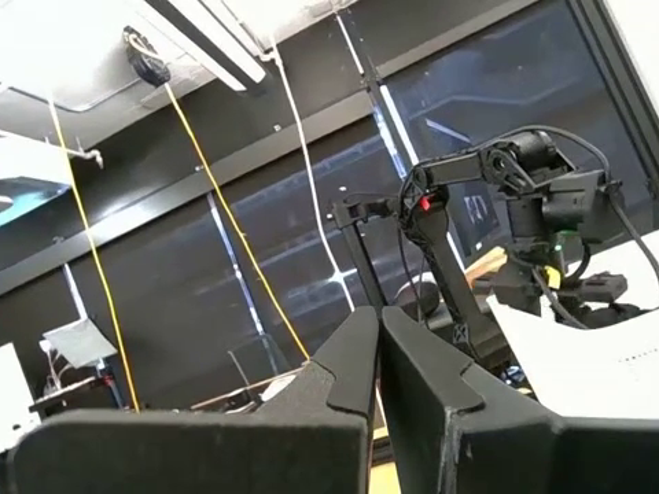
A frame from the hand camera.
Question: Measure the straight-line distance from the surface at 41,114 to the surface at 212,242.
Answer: Looks like 1.4 m.

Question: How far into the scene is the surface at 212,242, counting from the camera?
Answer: Its depth is about 3.2 m.

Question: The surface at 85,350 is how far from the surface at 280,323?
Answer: roughly 1.4 m

